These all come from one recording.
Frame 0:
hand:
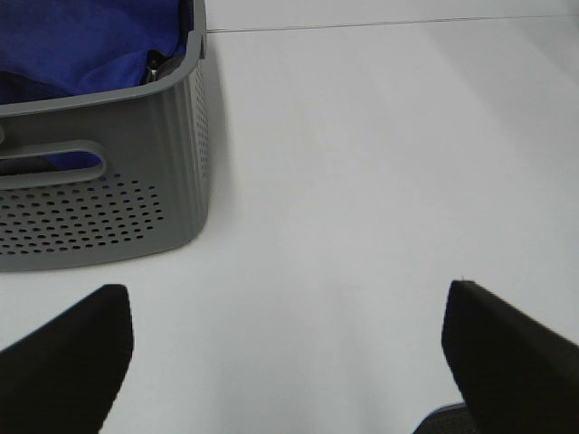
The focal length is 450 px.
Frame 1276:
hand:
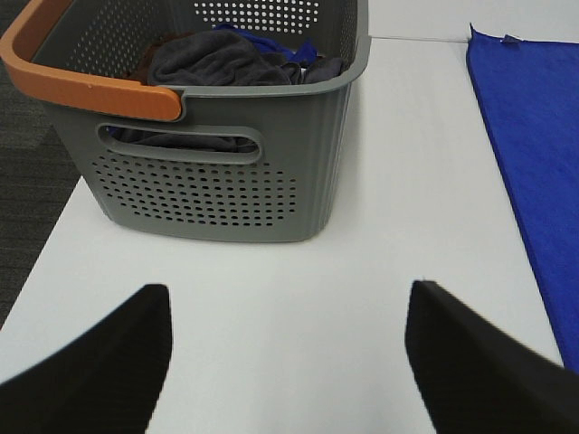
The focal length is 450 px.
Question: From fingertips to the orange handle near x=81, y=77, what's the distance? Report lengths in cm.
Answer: 23.8

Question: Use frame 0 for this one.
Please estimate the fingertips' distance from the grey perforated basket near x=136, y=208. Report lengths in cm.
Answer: 26.5

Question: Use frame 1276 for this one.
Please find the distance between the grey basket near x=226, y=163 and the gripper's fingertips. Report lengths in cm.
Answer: 22.1

